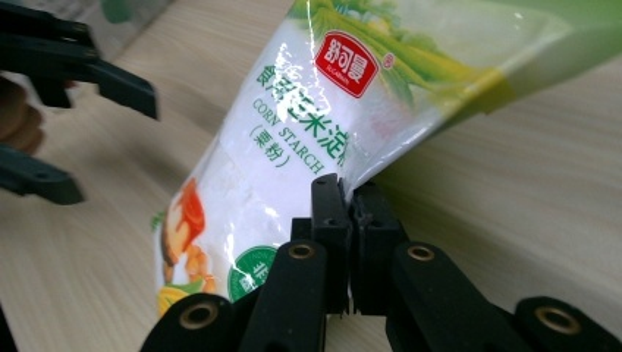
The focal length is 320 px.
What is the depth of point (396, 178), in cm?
17.9
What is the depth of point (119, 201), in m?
0.253
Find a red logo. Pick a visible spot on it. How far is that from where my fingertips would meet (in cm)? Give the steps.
Where the fingertips would meet: pixel (335, 200), depth ≈ 11.2 cm
Red logo: pixel (346, 62), depth ≈ 11.4 cm
Ahead = object depth − fingertip depth = 11.4 − 11.2 = 0.2 cm
Right of the fingertips ≈ 0.4 cm
Down from the fingertips ≈ -4.9 cm
Distance = √(ahead² + right² + down²) = √(0.2² + 0.4² + (-4.9)²) = 4.9 cm
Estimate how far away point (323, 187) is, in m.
0.097
